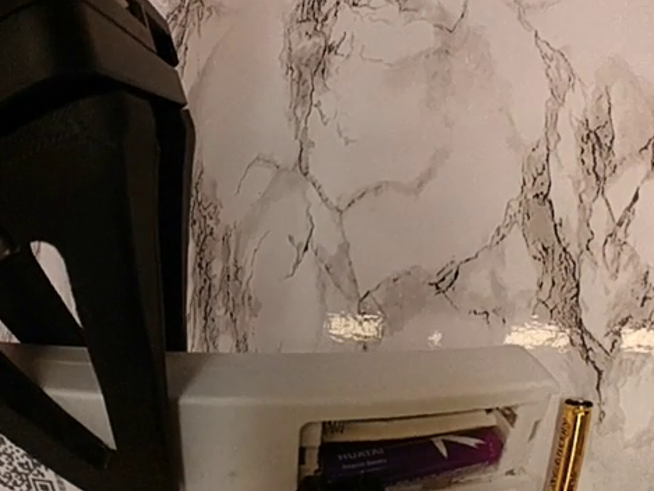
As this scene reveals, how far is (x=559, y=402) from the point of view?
14.6cm

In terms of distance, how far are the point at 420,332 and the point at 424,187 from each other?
0.06m

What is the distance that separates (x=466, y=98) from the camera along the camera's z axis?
0.618 ft

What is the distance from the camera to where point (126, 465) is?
7.8 centimetres

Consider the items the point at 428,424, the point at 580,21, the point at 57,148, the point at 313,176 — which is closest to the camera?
the point at 57,148

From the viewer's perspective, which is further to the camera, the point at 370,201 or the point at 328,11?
the point at 328,11

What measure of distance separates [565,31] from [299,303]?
0.17m

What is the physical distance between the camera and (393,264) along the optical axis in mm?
192

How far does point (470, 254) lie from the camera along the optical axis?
176mm

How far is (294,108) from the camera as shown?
0.24 metres

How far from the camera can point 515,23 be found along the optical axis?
0.597 feet

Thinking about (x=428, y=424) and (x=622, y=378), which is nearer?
(x=428, y=424)

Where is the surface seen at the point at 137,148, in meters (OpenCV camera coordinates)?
(-0.024, -0.012, 0.056)

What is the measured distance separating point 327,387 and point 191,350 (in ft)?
0.57

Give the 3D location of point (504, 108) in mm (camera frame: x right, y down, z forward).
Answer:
(72, -57, 179)

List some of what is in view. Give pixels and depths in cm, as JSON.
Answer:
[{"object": "dark battery", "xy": [419, 455], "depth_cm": 9.7}, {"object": "remote", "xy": [356, 387], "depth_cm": 9.1}, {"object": "golden battery", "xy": [565, 456], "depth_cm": 13.4}]

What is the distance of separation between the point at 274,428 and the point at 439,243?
0.12m

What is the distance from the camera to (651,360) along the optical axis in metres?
0.13
